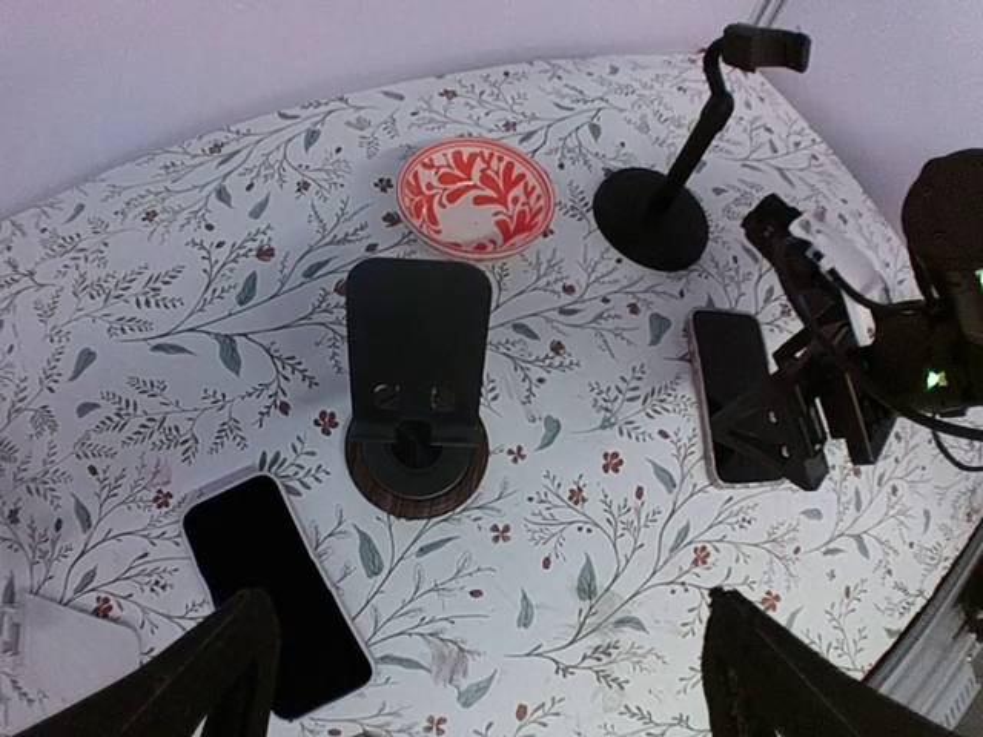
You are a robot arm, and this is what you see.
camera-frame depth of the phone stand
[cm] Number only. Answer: 25.3
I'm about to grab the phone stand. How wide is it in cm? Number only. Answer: 6.8
